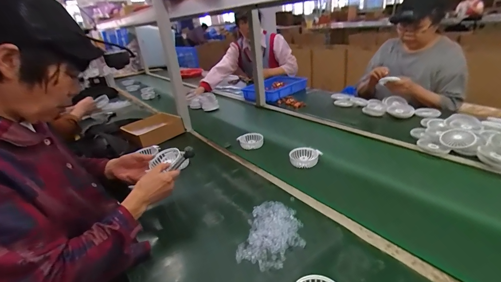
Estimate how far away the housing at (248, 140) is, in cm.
101.0
